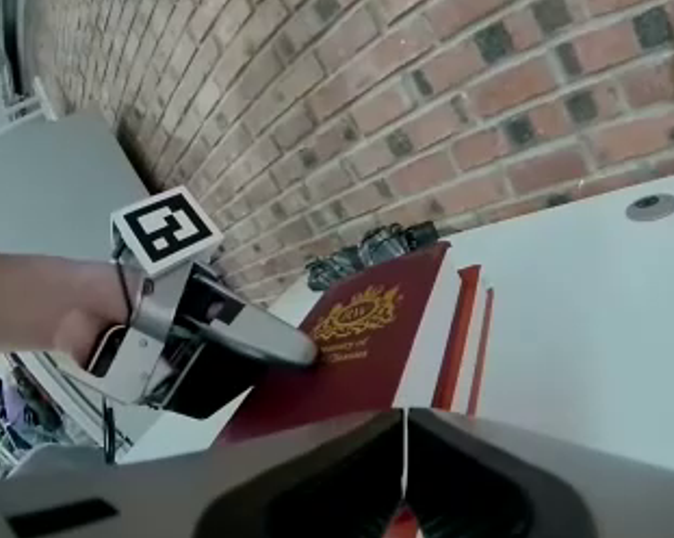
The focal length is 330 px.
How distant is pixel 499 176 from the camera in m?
0.409

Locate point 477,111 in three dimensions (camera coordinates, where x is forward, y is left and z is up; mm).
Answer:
(375, -180, 209)

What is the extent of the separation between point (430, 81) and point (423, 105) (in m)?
0.036

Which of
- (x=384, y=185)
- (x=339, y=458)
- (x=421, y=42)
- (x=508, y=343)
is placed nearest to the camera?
(x=339, y=458)

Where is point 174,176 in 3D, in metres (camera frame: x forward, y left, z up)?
(0.951, 0.497, 0.268)

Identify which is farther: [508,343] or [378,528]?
[508,343]

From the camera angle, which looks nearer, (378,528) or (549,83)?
(378,528)

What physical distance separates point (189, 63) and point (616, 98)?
79.3cm

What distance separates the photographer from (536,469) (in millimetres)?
61

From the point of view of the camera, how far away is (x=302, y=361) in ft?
0.795

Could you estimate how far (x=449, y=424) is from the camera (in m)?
0.094

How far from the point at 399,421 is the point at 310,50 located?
53.9cm

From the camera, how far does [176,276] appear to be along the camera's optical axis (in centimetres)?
23.0

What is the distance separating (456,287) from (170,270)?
23.0 cm

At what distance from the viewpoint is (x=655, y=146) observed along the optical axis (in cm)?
25.8

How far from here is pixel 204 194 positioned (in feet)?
2.944

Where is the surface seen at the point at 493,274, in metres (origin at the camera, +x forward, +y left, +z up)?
(0.341, -0.175, -0.008)

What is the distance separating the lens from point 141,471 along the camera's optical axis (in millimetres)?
67

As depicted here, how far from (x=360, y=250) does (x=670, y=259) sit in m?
0.441

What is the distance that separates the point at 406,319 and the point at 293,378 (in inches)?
3.77

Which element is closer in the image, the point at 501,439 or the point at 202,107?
the point at 501,439

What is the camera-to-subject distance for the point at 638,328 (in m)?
0.168

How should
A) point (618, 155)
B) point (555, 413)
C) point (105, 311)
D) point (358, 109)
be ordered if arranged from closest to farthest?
point (555, 413)
point (105, 311)
point (618, 155)
point (358, 109)
